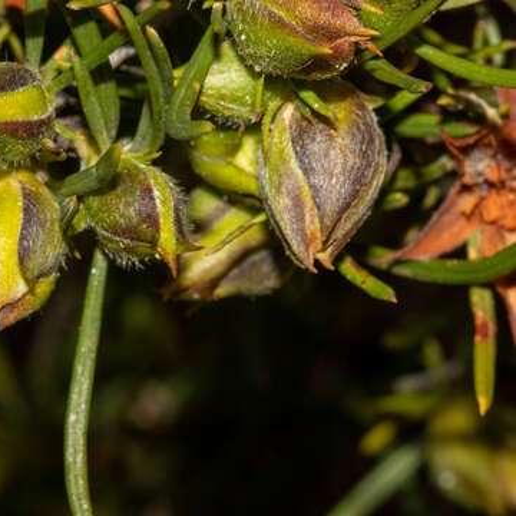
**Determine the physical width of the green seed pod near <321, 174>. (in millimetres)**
7

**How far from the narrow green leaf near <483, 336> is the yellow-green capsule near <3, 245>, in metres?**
0.033

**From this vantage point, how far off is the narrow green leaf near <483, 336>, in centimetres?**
9.0

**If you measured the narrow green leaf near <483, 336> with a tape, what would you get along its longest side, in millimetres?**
12

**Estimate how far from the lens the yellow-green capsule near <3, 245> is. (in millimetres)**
80

